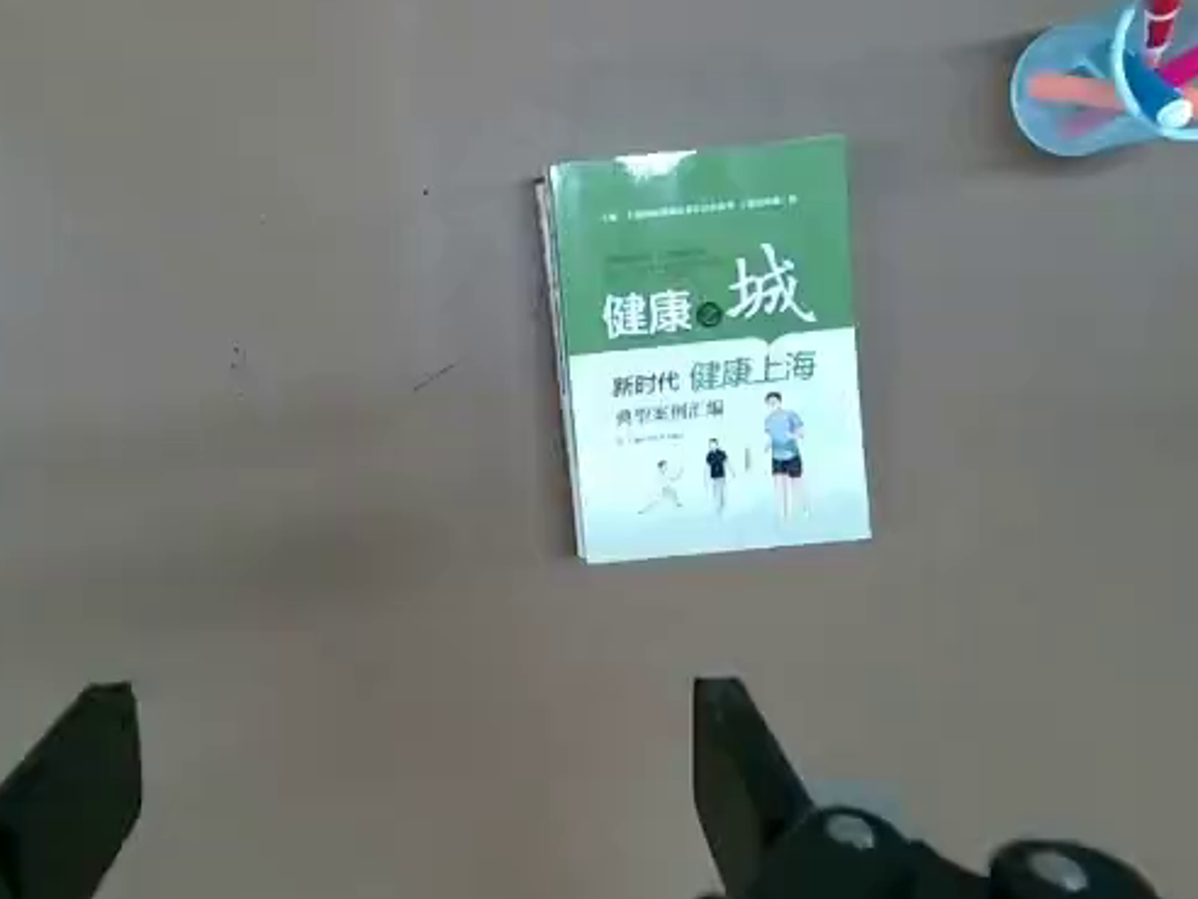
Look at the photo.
The physical width of the green-and-white book comes out to 17.5 cm.
Measured from the camera, the green-and-white book is 55.3 cm away.
